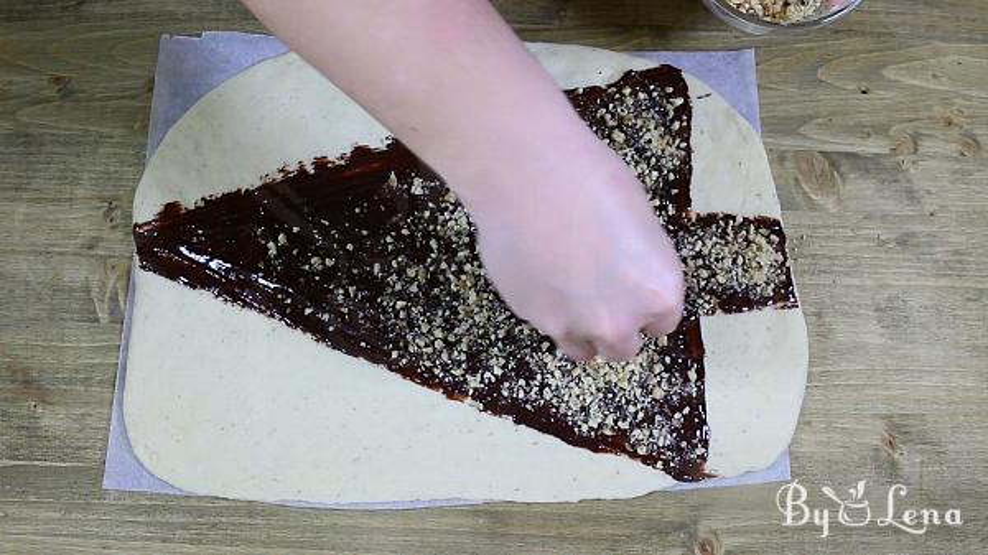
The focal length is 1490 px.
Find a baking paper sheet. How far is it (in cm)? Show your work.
Position in the image: (246, 51)
Opposite edges: (132, 284), (759, 125)
Size in pixels = sqrt((759 - 132)^2 + (284 - 125)^2) = 647 px
Physical size: about 41.5 cm
Depth = focal length * physical size / size in pixels = 1490 * 41.5 / 647 = 95.6 cm
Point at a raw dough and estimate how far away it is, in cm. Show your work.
Position in the image: (361, 410)
Opposite edges: (134, 326), (806, 346)
Size in pixels = sqrt((806 - 134)^2 + (346 - 326)^2) = 672 px
Physical size: about 40.5 cm
Depth = focal length * physical size / size in pixels = 1490 * 40.5 / 672 = 89.8 cm
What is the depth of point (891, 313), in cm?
94.1
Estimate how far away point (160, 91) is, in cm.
94.8
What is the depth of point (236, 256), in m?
0.913
